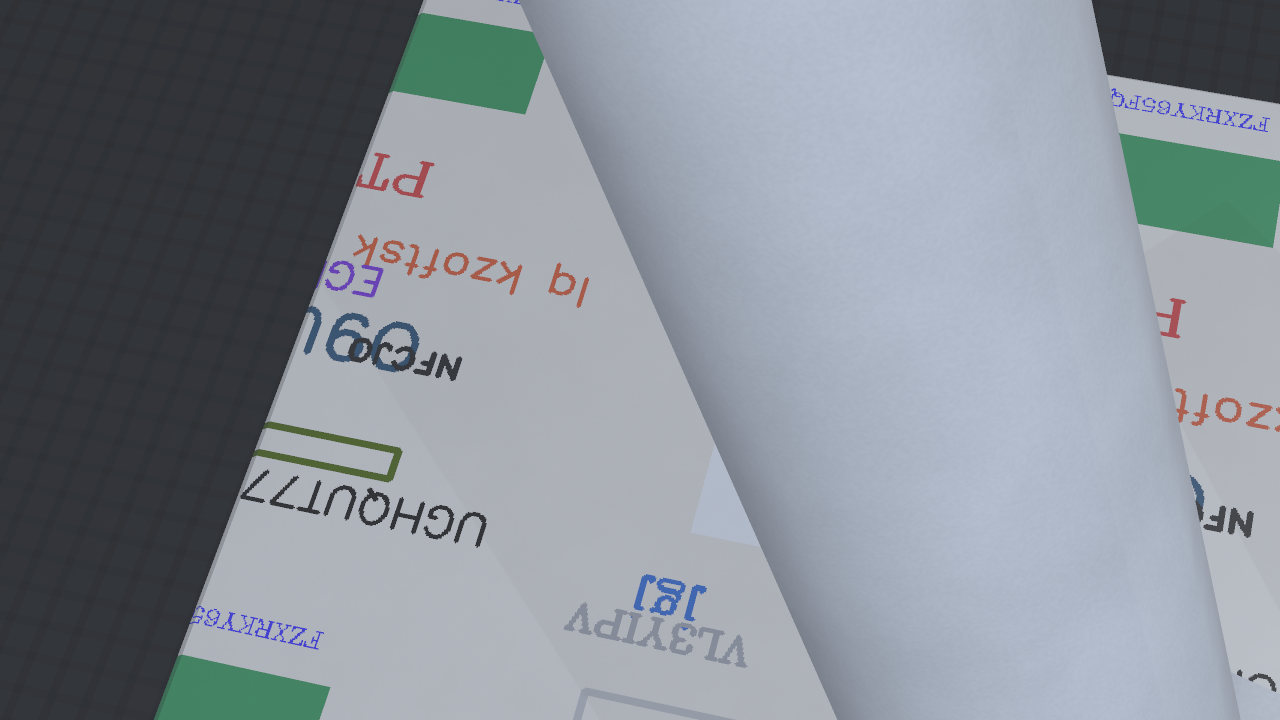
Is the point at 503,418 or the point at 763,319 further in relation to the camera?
the point at 503,418

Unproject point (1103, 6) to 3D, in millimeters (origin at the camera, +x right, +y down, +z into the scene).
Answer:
(363, -277, 2021)

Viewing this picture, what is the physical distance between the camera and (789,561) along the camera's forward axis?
0.406m

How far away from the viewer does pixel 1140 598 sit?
411 mm

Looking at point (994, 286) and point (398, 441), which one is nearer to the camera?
point (994, 286)

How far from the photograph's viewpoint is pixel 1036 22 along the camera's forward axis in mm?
321

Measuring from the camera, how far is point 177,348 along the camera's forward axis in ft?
6.222

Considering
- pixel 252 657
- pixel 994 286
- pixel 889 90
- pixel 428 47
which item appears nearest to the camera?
pixel 889 90

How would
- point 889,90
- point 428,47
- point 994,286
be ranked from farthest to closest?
point 428,47
point 994,286
point 889,90

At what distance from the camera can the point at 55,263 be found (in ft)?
6.367

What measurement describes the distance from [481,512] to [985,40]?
1.824 ft

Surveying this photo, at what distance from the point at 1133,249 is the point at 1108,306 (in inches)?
0.57

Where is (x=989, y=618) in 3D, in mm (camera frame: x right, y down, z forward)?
(54, 40, 398)

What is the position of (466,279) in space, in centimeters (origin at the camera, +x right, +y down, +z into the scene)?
(-6.1, -2.8, 90.2)

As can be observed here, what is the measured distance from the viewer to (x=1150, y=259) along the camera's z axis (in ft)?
2.929

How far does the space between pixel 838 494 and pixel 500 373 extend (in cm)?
51.1

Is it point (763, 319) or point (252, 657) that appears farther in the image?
point (252, 657)

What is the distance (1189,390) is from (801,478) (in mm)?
515

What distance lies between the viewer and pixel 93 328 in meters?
1.909

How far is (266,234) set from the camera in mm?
1945

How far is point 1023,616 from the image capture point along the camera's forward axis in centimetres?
39.8

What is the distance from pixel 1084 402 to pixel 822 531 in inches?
1.75
